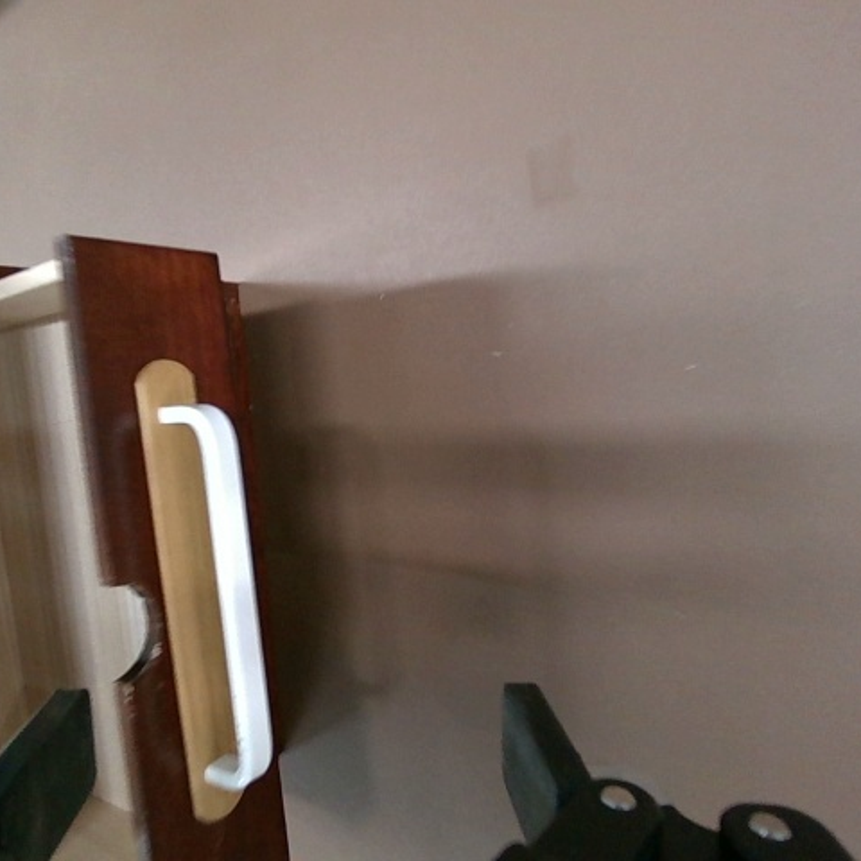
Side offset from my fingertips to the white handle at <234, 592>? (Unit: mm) 31 millimeters left.
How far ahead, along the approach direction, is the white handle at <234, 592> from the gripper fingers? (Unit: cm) Approx. 10.9 centimeters.
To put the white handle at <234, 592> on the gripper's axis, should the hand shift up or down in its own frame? Down.
